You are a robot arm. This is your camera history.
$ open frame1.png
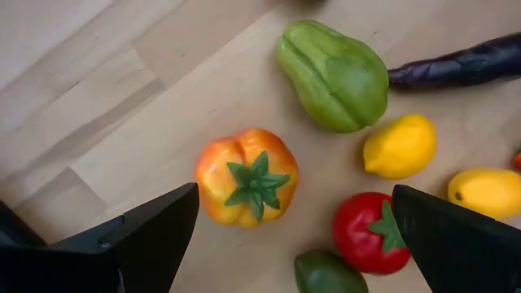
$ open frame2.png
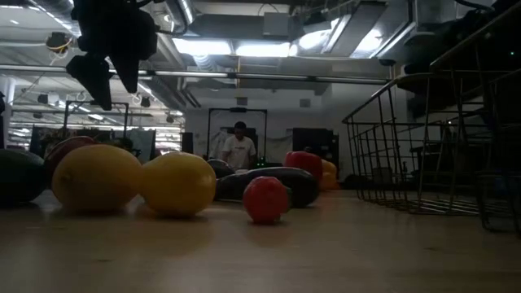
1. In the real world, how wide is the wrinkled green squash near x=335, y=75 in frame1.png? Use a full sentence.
From the image, the width of the wrinkled green squash near x=335, y=75 in frame1.png is estimated at 6.5 cm.
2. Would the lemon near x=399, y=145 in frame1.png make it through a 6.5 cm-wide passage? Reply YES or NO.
YES
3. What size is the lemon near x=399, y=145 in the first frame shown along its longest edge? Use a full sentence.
The estimated length of the lemon near x=399, y=145 in the first frame shown is 6.7 cm.
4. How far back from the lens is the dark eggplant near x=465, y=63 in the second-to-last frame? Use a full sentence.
The dark eggplant near x=465, y=63 in the second-to-last frame sits 22.1 cm from the camera.
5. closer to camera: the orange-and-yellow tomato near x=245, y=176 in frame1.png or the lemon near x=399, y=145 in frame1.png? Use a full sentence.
The nearer to the camera, of the orange-and-yellow tomato near x=245, y=176 in frame1.png and the lemon near x=399, y=145 in frame1.png, is the orange-and-yellow tomato.
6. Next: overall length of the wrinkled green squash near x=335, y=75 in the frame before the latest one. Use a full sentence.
The true length of the wrinkled green squash near x=335, y=75 in the frame before the latest one, not its pixel size, is 9.6 cm.
